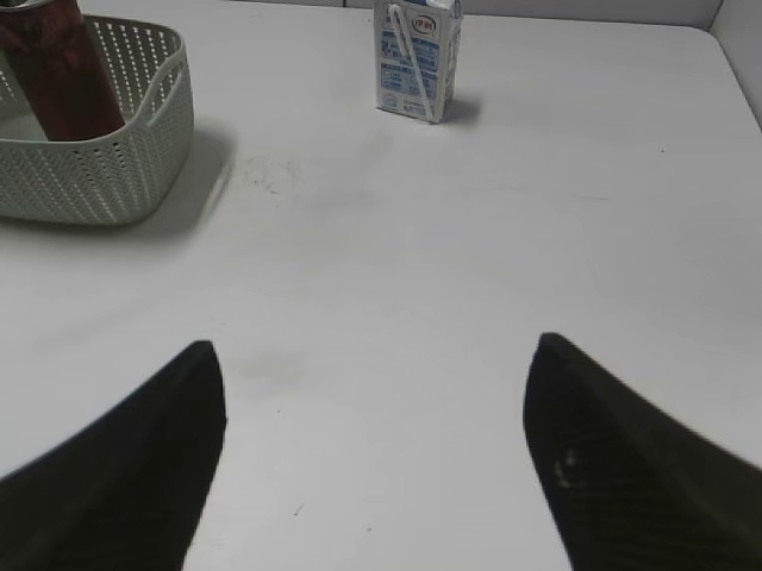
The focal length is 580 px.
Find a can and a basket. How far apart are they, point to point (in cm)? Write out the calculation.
Can: pixel (66, 71), depth ~ 37.3 cm
Basket: pixel (108, 167), depth ~ 36.8 cm
Difference across the image ~ 6.8 cm
Depth difference = 37.3 - 36.8 = 0.5 cm
Total distance = sqrt(difference across the image**2 + depth difference**2) = sqrt(6.8**2 + 0.5**2) = 6.8 cm
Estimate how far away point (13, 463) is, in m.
0.320
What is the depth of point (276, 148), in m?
0.489
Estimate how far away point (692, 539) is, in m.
0.065
